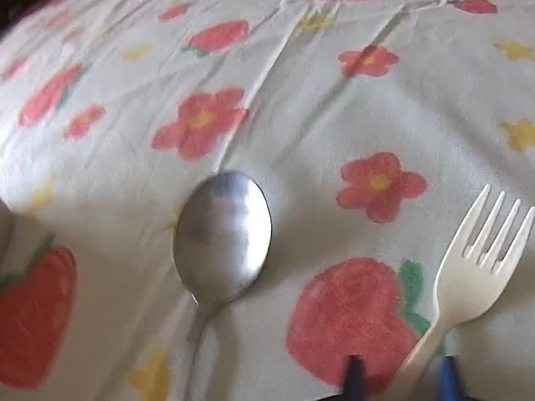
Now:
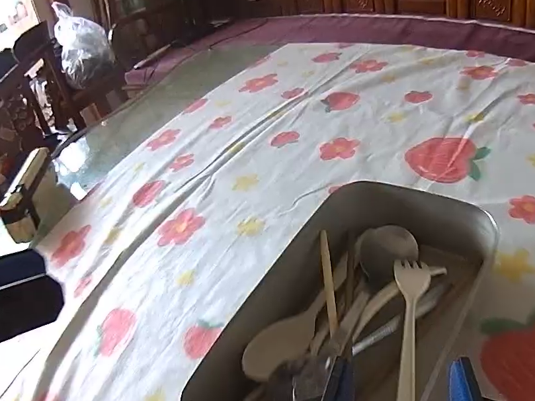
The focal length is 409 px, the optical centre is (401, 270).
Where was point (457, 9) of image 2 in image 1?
out of view
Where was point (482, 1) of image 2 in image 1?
out of view
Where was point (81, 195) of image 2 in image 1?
out of view
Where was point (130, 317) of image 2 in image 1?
out of view
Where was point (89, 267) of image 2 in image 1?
out of view
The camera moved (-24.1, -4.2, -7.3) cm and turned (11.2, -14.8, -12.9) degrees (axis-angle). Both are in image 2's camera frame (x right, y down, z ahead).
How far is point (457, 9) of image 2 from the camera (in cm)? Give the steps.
In image 1: out of view, so can't triangulate
Estimated depth ≈ 108.5 cm
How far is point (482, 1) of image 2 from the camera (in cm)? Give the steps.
In image 1: out of view, so can't triangulate
Estimated depth ≈ 103.6 cm
